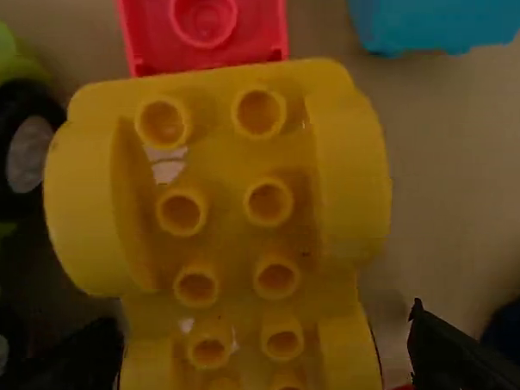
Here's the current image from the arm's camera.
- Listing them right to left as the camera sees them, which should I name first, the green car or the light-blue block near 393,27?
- the light-blue block
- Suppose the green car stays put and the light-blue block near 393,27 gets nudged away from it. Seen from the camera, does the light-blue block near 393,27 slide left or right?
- right
